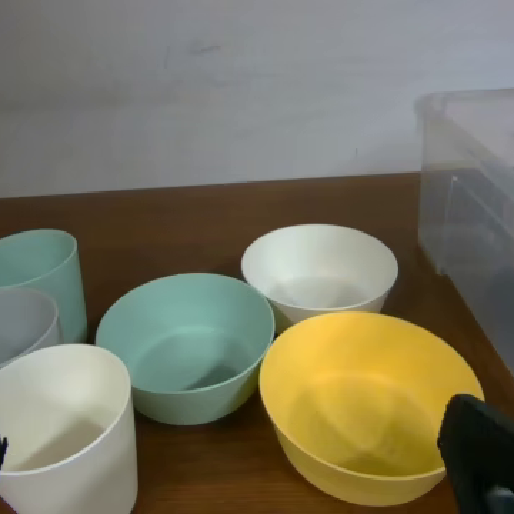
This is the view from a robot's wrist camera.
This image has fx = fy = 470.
Are your fingers closer to the white bowl @ (320, 269) or the white cup @ (0, 323)?
A. the white bowl B. the white cup
B
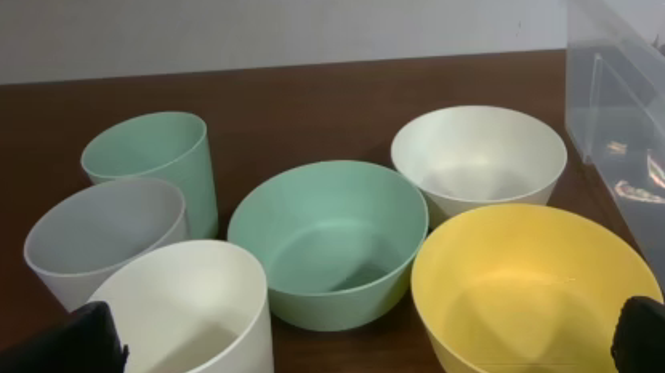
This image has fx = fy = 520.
Are your fingers closer to the white bowl @ (479, 156) or the white cup @ (120, 220)?
A. the white cup B. the white bowl
A
